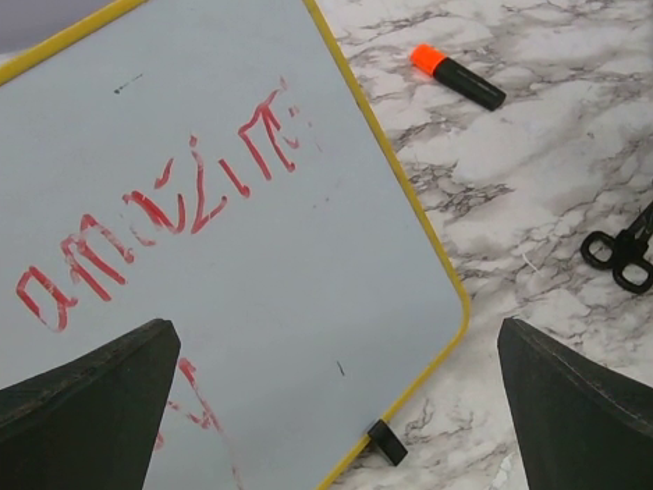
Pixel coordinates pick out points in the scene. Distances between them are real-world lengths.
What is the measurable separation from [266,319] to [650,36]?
0.538 meters

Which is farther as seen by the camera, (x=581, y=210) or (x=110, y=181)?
(x=581, y=210)

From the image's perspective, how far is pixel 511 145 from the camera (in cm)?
50.1

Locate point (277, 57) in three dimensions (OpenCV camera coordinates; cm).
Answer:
(-2.5, -9.6, 28.4)

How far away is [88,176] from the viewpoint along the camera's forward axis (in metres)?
0.246

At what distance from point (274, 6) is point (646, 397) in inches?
10.02

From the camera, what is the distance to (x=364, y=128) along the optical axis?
0.316 m

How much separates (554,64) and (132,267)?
483mm

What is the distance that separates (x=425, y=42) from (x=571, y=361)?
54.2 centimetres

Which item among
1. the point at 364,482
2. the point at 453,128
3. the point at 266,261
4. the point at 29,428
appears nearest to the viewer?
the point at 29,428

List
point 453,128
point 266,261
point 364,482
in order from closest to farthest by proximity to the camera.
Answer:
point 266,261, point 364,482, point 453,128

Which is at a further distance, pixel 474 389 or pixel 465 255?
pixel 465 255

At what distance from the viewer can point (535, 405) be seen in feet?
0.380

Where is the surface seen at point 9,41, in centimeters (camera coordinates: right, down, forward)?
(-35.0, -22.5, 62.9)

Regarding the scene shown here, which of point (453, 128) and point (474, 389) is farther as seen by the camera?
point (453, 128)

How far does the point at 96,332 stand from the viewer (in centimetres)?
25.5

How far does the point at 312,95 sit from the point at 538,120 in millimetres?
306

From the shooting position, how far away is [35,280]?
0.240 meters

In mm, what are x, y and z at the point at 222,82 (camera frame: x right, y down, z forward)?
(-50, -79, 271)

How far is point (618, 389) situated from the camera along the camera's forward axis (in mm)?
90

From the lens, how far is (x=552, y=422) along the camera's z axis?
105 millimetres

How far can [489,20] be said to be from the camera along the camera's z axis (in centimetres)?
60.1

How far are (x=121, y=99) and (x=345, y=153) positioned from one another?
12.0cm
